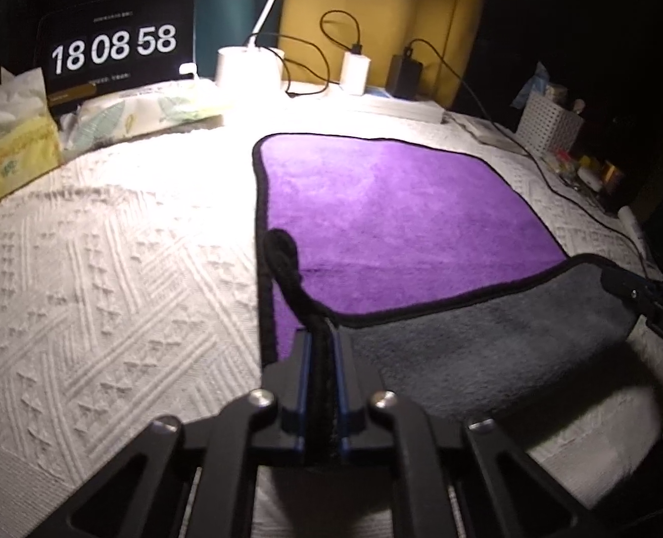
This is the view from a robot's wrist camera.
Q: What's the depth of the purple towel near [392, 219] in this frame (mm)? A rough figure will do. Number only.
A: 232
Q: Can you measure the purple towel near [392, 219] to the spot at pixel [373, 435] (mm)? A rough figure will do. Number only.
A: 184
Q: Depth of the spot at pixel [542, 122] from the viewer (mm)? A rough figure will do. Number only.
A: 434
